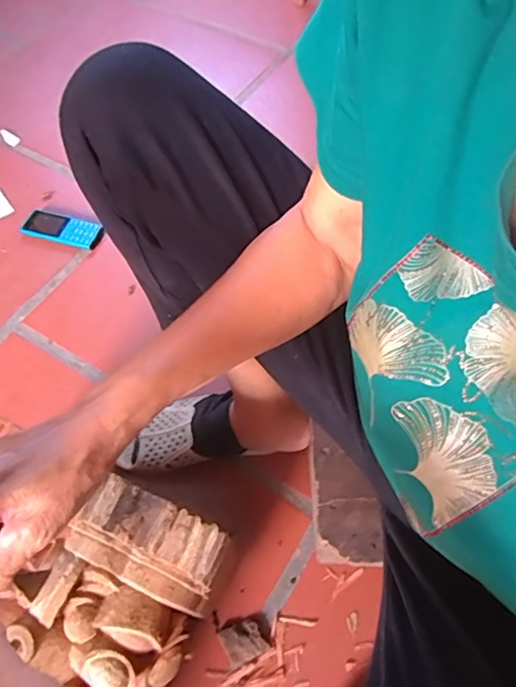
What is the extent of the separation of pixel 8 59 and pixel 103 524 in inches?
45.27

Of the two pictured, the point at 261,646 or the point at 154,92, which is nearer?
the point at 154,92

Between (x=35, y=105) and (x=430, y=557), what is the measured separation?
1056 mm

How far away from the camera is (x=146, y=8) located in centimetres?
126.6

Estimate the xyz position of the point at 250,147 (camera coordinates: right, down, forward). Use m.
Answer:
(-0.006, -0.151, 0.405)

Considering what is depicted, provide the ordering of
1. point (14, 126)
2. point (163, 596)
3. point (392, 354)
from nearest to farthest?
1. point (392, 354)
2. point (163, 596)
3. point (14, 126)

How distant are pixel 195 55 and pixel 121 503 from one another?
41.52 inches

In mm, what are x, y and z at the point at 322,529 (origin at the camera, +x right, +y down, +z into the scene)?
(65, 188, 531)

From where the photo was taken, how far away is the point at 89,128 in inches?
14.45

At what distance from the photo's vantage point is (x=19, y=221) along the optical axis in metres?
0.879

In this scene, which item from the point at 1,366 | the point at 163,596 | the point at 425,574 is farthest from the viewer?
the point at 1,366

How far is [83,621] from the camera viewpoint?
392 millimetres

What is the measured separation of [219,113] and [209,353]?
182mm

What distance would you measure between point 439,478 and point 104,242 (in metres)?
0.686

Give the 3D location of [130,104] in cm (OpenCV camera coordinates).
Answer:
(-8.7, -16.4, 36.2)

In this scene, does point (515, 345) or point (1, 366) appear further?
point (1, 366)

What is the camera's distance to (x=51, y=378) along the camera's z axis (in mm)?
744

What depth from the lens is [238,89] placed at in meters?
1.056

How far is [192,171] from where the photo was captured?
1.249 ft

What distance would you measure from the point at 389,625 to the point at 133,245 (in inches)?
13.07

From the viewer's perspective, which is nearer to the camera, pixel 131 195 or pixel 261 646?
pixel 131 195

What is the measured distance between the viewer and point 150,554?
40.4 cm

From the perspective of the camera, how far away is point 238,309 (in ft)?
1.185
